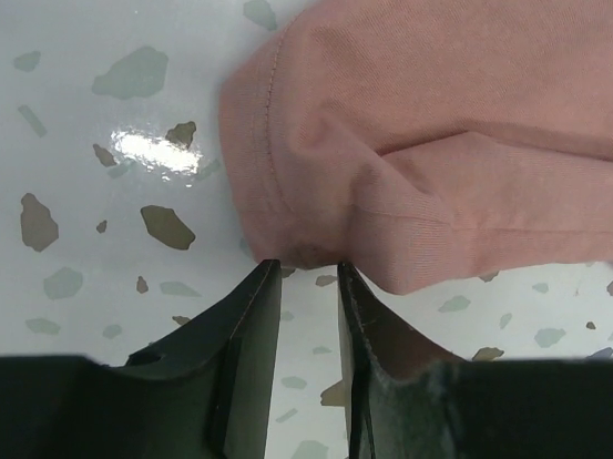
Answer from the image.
How far is the pink cloth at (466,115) displaced sideways from the gripper fingers in meters? Tell me briefly. 0.056 metres right to line up with the pink cloth.
please estimate depth for the pink cloth
(Unit: meters) Tell me briefly. Approximately 0.152 metres.
